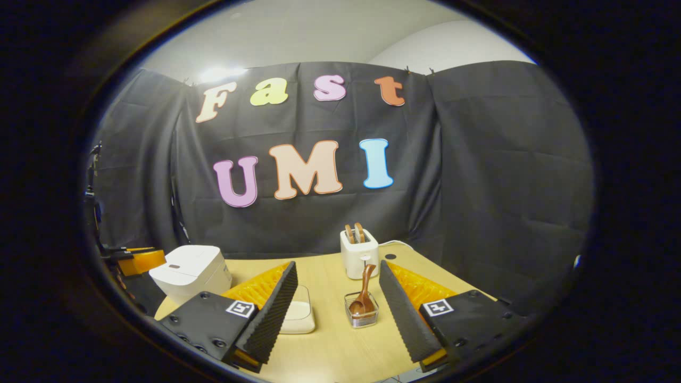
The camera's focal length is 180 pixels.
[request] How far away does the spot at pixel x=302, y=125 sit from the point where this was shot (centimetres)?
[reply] 82.4 cm.
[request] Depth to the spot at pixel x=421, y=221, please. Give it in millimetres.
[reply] 982 mm.
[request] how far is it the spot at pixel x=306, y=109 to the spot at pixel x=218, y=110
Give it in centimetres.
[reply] 56.8 cm.
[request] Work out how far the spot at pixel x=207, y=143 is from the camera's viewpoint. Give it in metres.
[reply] 0.725 m.
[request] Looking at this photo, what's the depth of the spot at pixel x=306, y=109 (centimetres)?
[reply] 81.5 cm.
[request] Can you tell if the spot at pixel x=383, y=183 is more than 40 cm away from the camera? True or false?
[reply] True.
